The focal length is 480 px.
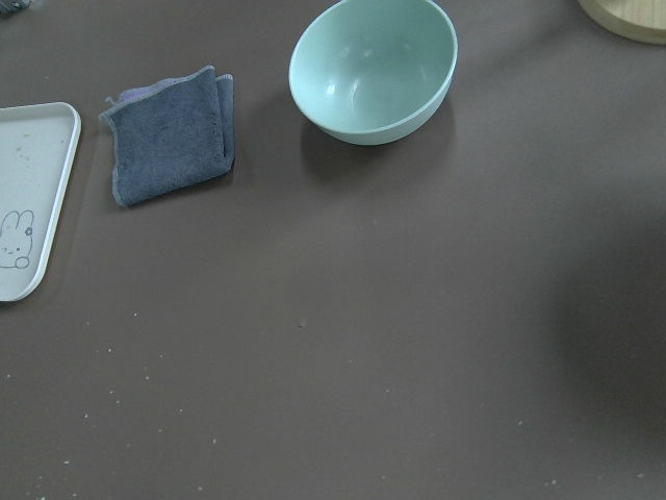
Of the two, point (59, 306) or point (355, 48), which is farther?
point (59, 306)

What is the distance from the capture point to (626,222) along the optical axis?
1.121 ft

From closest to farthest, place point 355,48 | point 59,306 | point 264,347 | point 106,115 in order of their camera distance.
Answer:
1. point 264,347
2. point 355,48
3. point 59,306
4. point 106,115

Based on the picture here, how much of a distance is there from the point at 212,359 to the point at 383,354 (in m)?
0.144

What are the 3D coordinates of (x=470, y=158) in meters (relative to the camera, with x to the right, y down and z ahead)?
(0.110, -0.072, 0.388)

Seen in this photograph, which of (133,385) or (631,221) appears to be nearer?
(631,221)

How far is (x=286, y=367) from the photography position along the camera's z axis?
38.0 cm

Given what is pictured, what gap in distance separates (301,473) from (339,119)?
0.934ft

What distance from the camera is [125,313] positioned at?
43.7 cm

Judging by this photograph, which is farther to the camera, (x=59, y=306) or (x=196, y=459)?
(x=59, y=306)

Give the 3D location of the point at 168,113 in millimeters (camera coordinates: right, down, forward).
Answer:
(-166, -136, 482)

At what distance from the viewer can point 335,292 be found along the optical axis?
0.387 m

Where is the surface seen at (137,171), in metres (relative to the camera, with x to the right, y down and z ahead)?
(-0.191, -0.075, 0.468)

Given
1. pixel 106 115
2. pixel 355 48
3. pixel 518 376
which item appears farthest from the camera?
pixel 106 115

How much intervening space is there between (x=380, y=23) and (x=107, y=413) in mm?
407

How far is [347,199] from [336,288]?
0.077 metres

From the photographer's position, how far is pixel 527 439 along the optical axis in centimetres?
32.0

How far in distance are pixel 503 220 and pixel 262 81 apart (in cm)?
26.6

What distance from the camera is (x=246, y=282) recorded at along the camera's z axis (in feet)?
1.352

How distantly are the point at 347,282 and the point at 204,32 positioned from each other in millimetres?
323

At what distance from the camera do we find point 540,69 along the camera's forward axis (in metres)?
0.394

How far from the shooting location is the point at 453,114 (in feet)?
1.327

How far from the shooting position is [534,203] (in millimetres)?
364
